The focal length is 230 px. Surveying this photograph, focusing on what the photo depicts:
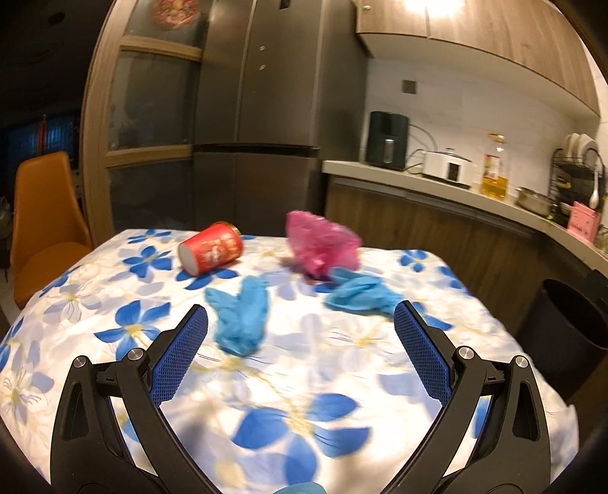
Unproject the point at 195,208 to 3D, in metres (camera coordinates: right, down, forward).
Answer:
(-0.594, -0.190, 1.196)

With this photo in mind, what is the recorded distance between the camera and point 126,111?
724 mm

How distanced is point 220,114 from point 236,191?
15.19 inches

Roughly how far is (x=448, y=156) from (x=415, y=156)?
26.4 cm

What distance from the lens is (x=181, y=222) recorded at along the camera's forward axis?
124.9cm

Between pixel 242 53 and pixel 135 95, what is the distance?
1.821 feet

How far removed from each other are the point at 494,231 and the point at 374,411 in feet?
2.81

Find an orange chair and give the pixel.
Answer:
[41,216]

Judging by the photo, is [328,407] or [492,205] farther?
[492,205]

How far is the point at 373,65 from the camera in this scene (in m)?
1.10

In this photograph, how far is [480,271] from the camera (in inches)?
28.15

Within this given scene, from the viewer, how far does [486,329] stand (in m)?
0.25

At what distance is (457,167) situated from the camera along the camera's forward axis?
840 millimetres

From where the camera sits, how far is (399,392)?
0.543 feet

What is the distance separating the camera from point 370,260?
1.517 feet

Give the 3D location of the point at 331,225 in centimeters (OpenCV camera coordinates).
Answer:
(4.1, -2.3, 31.7)

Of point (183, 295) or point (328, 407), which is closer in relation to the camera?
point (328, 407)
